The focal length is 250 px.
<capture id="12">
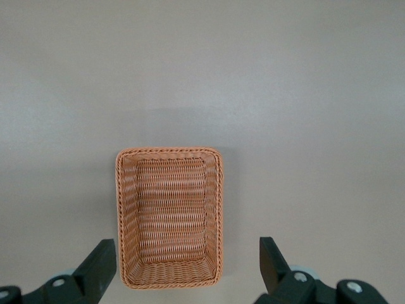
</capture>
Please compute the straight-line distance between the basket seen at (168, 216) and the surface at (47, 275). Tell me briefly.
Looks like 35.2 cm.
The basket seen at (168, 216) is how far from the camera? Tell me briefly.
Somewhere near 63.0 cm.
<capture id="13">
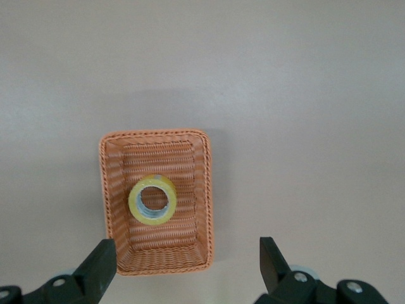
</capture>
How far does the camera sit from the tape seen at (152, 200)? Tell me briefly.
61.6 cm or so.
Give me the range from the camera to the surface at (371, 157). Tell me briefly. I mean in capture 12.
The camera is 64.1 cm from the surface at (371, 157).
